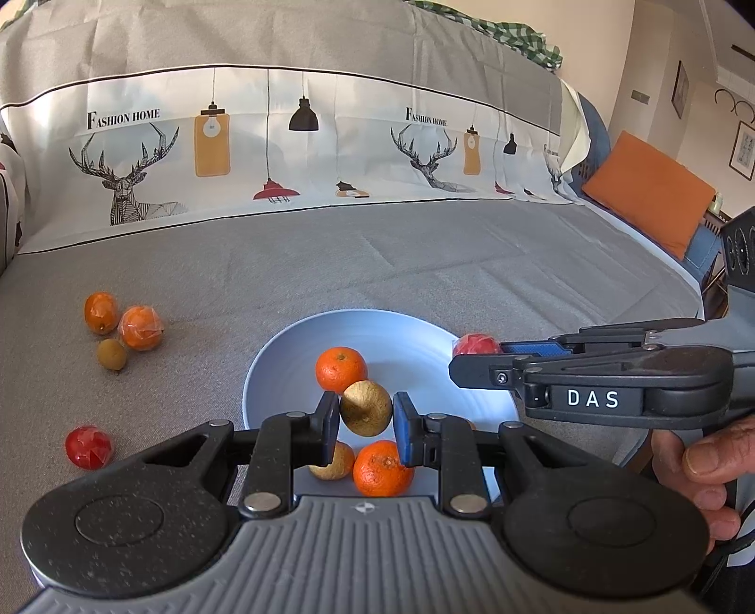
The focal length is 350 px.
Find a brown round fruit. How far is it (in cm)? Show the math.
Position in the image: (365, 401)
Edges: (366, 380), (366, 436)
Apparent size = 436 − 380 = 56 px
Actual size ≈ 2.5 cm
Depth = focal length × actual size ÷ apparent size = 350 × 2.5 ÷ 56 = 15.6 cm
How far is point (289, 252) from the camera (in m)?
0.415
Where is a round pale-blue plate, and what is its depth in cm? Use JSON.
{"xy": [405, 350], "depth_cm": 30.5}
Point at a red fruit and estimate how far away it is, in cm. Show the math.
Position in the image: (475, 342)
Edges: (454, 345), (498, 343)
Apparent size = √((498 − 454)² + (345 − 343)²) = 44 px
Actual size ≈ 2.6 cm
Depth = focal length × actual size ÷ apparent size = 350 × 2.6 ÷ 44 = 20.7 cm
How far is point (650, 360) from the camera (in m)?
0.102
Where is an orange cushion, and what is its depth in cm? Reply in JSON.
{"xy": [641, 184], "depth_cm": 103.4}
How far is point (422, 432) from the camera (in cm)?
10.4
